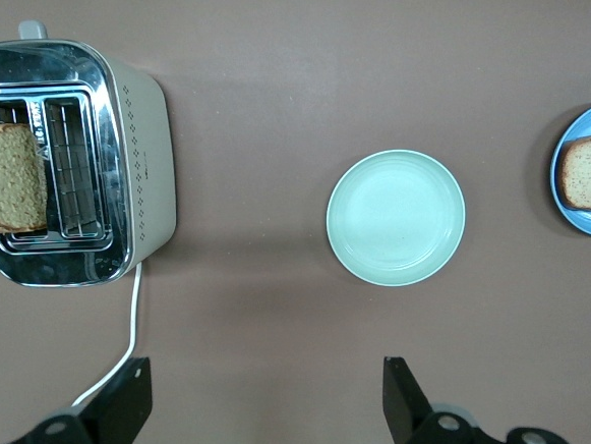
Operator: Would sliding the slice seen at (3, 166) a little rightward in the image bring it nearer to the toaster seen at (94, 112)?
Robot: Yes.
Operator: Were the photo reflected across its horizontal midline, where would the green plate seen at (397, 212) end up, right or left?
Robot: Right.
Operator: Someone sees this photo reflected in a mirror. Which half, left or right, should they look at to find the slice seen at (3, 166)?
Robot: Right.
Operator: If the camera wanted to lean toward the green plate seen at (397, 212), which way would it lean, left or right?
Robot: Right.
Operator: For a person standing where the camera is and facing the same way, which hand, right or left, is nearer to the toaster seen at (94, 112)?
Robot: Left.
